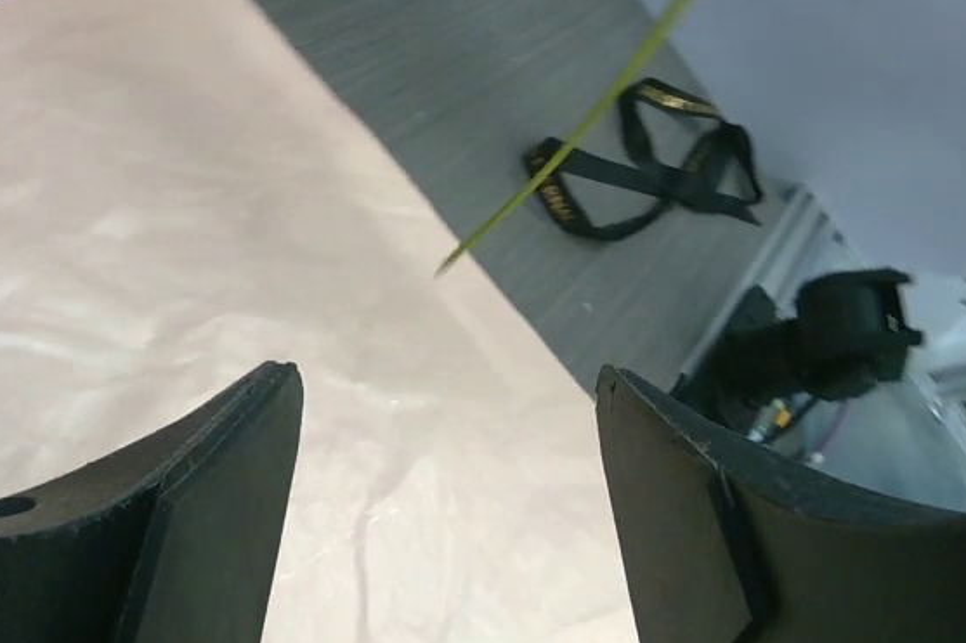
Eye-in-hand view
1. Which way is the paper at column 151, row 210 from the fingertips, left or right, and how far in centimeters?
16.4 centimeters left
2. If the gripper moves 45 centimeters in the direction it points, is it still short of the paper at column 151, row 210, or not? Reply YES or NO.
NO
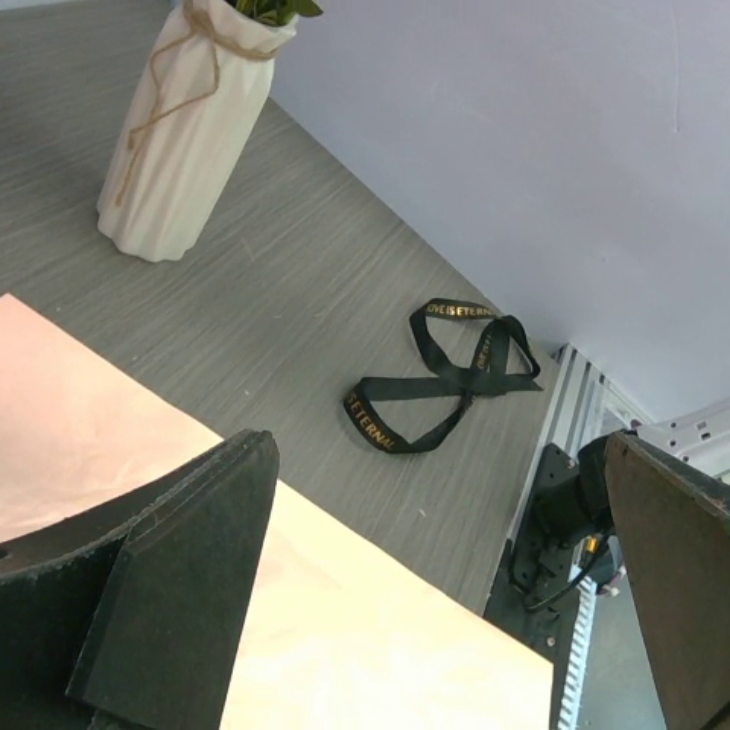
3. Which way is the paper at column 352, row 645 from the fingertips, left or right, and how far in centimeters?
7.4 centimeters left
4. If the gripper moves 9.5 centimeters in the direction it points, is it still short of the paper at column 352, row 645, or not? Reply YES or NO.
NO
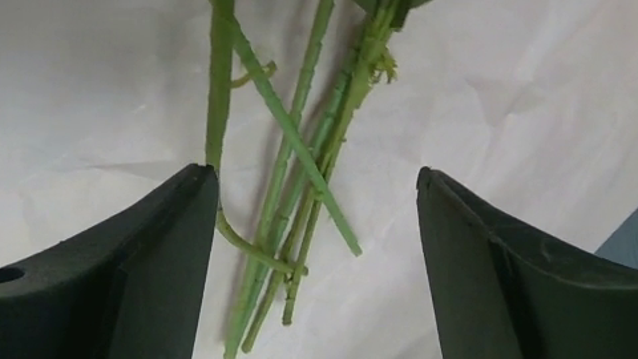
5. Which way is the paper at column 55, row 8 from the fingertips, left or right, and how far in centimeters?
7.0 centimeters left
6. If the gripper moves 6 centimeters in the direction it points, is it still short of the paper, or not? Reply YES or NO.
NO
